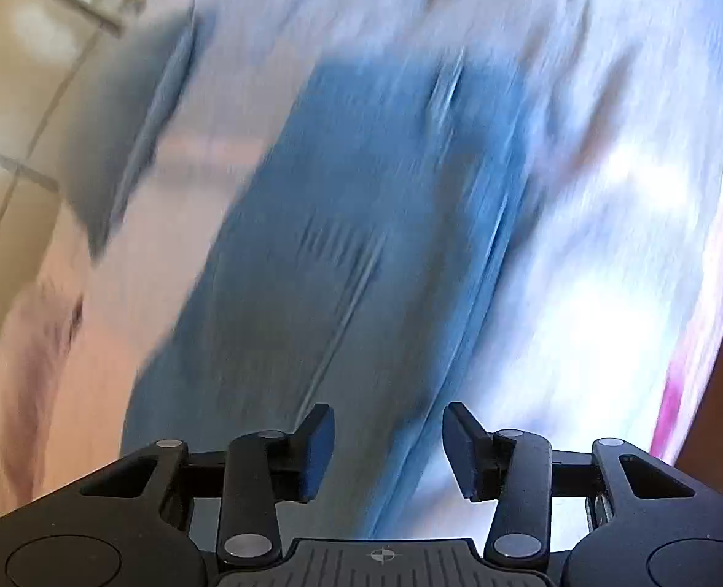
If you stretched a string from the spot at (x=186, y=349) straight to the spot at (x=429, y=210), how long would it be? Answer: Approx. 19.5 cm
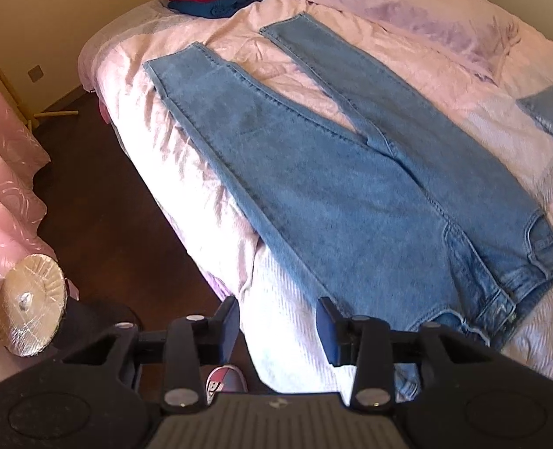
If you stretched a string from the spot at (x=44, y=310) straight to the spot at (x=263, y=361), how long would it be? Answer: Approx. 52.3 cm
